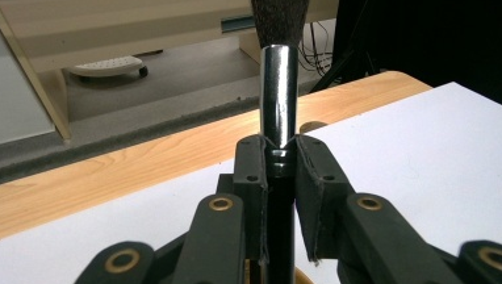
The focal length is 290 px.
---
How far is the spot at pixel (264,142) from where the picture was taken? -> About 0.09 m.
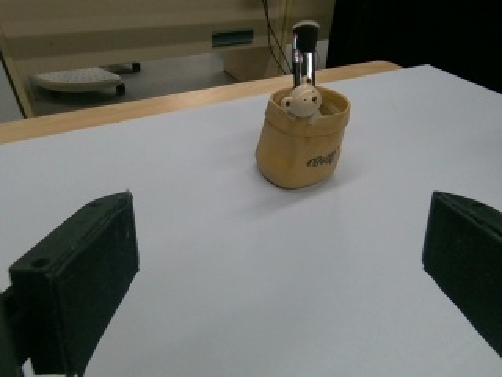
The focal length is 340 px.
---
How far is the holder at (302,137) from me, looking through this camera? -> The camera is 0.30 m from the holder at (302,137).
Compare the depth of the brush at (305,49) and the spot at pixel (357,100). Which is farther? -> The spot at pixel (357,100) is more distant.
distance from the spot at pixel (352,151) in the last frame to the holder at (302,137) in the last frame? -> 0.13 m
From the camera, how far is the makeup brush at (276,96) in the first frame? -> Depth: 0.09 m.
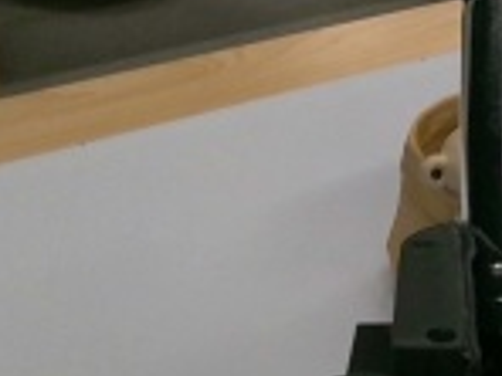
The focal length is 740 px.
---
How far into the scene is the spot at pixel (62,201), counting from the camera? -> It's roughly 0.39 m from the lens.
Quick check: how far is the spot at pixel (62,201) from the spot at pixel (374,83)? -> They're about 0.18 m apart.
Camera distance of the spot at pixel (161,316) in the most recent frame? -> 0.32 m.
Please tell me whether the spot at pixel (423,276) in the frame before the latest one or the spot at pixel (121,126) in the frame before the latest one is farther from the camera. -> The spot at pixel (121,126) in the frame before the latest one is the more distant one.
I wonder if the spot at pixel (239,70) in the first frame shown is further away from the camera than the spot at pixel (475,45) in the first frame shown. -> yes
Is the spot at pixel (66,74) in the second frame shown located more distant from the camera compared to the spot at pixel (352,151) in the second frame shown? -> yes
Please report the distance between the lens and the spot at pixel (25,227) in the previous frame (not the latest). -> Roughly 0.27 m.
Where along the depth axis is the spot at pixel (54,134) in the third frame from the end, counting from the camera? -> I'd say 1.24 m.
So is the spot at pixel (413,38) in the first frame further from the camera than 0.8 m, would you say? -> yes
